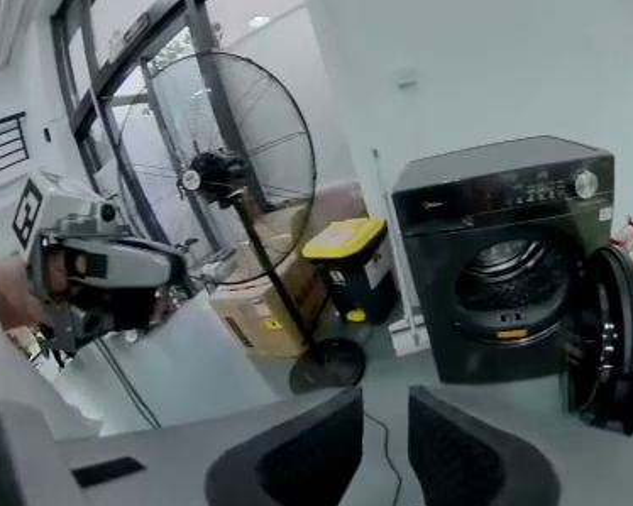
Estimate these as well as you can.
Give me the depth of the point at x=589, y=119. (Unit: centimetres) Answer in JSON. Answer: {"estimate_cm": 69.5}
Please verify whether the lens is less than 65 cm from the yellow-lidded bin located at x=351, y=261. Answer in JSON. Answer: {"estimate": false}
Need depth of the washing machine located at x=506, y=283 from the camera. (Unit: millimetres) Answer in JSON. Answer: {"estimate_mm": 649}
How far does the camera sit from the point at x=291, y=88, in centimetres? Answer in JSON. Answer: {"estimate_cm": 155.3}
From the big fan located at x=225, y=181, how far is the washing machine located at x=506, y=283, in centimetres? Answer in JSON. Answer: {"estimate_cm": 99.8}
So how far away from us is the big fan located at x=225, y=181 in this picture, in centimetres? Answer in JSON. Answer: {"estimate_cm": 89.3}
